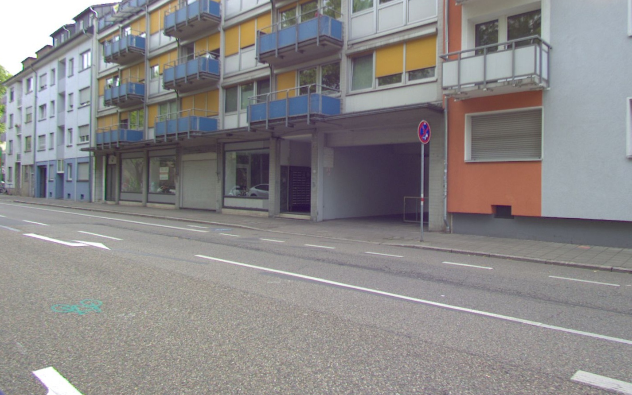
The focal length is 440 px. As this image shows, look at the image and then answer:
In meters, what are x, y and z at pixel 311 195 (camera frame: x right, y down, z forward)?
(-0.16, -0.07, 17.10)

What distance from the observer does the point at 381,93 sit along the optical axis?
48.3 ft

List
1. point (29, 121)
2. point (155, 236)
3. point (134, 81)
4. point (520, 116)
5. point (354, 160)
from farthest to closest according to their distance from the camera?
point (29, 121) > point (134, 81) > point (354, 160) > point (155, 236) > point (520, 116)

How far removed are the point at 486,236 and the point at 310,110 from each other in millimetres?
7049

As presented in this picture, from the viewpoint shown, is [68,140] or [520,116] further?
[68,140]

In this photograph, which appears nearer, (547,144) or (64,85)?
(547,144)

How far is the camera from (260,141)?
1974 centimetres

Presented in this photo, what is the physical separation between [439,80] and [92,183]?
93.2 feet

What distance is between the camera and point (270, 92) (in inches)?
736

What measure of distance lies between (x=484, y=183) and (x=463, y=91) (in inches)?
99.7

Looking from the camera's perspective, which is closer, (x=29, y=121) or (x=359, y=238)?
(x=359, y=238)

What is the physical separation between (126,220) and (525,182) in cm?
1638

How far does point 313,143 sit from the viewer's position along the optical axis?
17.0 meters

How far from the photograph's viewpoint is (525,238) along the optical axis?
37.6 feet

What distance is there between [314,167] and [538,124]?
10858 millimetres

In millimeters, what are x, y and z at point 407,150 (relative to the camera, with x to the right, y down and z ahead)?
(4259, -2094, 20045)

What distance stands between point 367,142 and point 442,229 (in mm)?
4398

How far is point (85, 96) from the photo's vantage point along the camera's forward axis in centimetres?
3479

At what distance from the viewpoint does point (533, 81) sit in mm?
10120

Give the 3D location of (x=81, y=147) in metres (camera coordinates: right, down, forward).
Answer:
(-17.88, -3.77, 34.83)

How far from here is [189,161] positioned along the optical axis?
23.8 meters

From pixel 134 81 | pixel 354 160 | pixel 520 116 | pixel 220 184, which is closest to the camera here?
pixel 520 116

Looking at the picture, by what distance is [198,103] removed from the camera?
23182 millimetres
